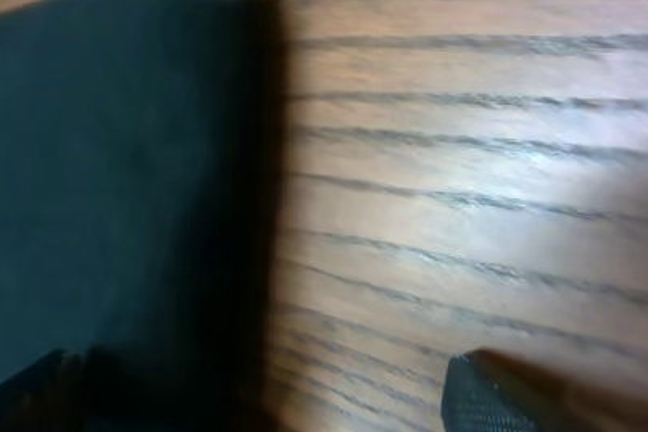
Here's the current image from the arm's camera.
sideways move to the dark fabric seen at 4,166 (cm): 7.3 to the left
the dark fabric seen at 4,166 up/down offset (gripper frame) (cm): 1.6 up
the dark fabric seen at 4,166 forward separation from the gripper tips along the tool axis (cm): 6.3
